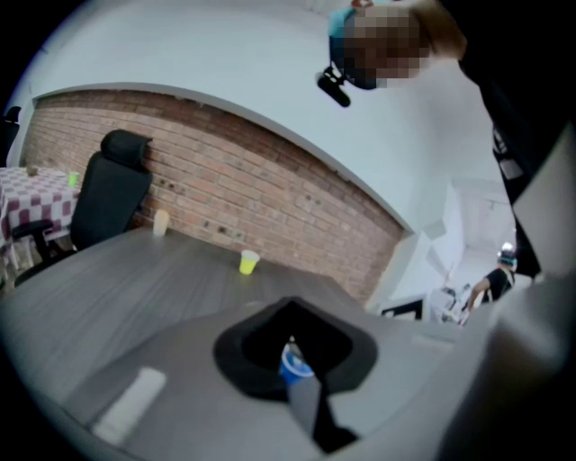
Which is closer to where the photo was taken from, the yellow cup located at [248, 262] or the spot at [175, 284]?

The spot at [175, 284].

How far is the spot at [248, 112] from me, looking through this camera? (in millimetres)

473 millimetres.

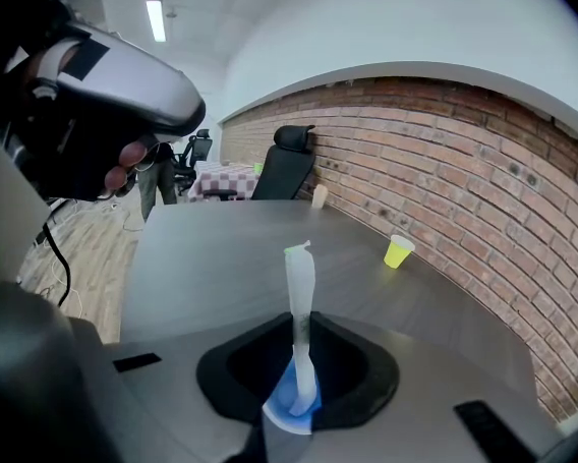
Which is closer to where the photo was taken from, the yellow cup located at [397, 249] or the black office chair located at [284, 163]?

The yellow cup.

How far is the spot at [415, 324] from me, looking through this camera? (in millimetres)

207 millimetres.

